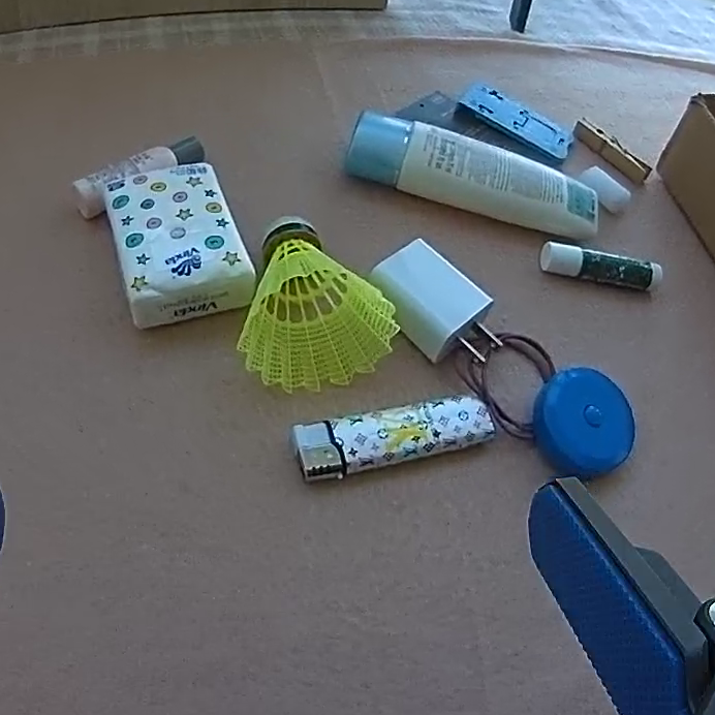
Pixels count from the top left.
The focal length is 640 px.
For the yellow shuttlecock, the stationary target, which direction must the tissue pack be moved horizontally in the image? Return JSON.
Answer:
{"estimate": "right"}
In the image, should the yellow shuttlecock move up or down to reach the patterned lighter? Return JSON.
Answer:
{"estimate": "down"}
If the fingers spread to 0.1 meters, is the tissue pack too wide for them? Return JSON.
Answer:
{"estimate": false}
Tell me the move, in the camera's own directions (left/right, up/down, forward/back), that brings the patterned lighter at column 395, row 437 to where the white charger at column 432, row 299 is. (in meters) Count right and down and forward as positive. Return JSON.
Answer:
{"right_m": 0.021, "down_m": -0.054, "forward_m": 0.026}
